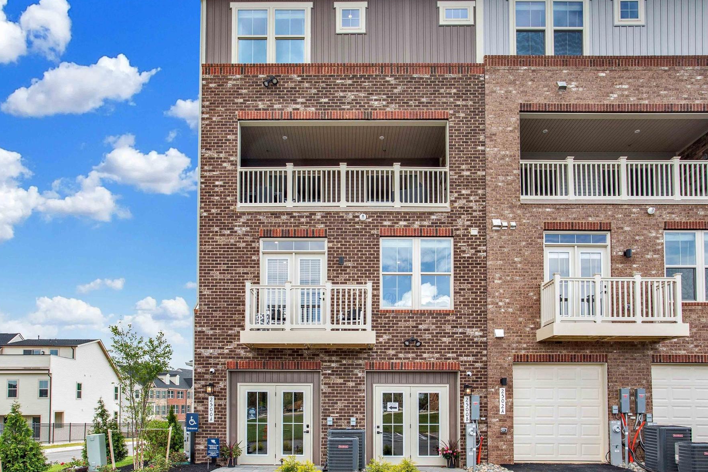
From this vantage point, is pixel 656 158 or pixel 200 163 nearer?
pixel 200 163

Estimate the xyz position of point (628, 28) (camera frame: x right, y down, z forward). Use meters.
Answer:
(6.66, -5.02, 15.83)

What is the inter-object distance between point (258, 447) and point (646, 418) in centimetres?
876

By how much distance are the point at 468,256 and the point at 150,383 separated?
7.94 m

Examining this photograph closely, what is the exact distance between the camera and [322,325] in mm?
14040

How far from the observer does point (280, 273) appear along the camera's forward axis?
15.2 metres

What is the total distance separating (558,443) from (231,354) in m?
7.67

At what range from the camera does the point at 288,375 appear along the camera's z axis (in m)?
14.8

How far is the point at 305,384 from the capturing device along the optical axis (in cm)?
1475

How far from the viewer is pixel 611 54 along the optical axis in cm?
1573

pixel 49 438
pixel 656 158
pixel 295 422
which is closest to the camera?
pixel 295 422

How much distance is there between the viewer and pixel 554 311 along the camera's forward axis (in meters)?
13.9

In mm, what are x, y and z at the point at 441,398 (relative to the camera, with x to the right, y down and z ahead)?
(1990, 3700, 14785)

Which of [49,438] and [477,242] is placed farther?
[49,438]

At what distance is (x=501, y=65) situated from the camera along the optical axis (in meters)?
15.6

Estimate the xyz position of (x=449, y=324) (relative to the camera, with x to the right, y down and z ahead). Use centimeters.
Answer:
(218, 203, 1487)

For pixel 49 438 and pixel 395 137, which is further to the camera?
pixel 49 438

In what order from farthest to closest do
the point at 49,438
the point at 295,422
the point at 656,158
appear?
the point at 49,438 → the point at 656,158 → the point at 295,422

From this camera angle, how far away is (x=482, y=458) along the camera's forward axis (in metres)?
14.5

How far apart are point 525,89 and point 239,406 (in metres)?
9.99

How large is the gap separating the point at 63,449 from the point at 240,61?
2372 centimetres

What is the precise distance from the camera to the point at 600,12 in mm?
15857

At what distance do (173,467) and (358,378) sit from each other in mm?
4437
